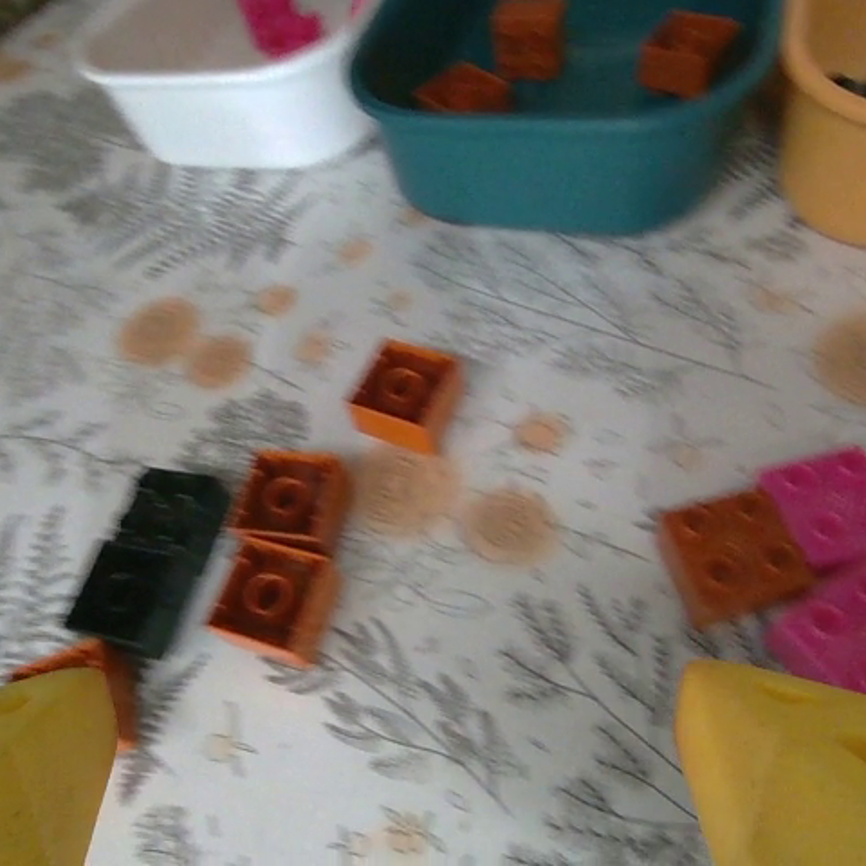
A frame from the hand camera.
Input: With respect to the magenta pink plastic block at x=856, y=635, does a rightward slide of the gripper in the camera image move it away from it or toward it?
Output: toward it
Input: If only the magenta pink plastic block at x=856, y=635 can be moved, which way, right or left, should it go in the camera image to line up with the gripper?
Output: left
Input: Say someone nudges the orange-red lego at x=731, y=554 straight away from the middle of the picture. Would it slide left or right?
Output: right
